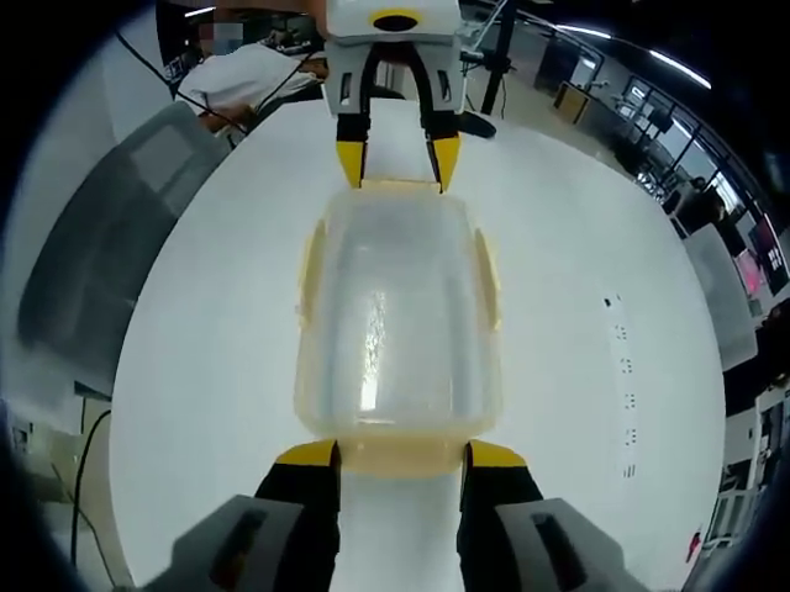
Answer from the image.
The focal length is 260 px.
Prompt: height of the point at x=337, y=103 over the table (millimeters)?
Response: 136 mm

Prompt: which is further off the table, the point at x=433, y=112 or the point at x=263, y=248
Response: the point at x=433, y=112

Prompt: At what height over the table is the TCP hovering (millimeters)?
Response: 63 mm

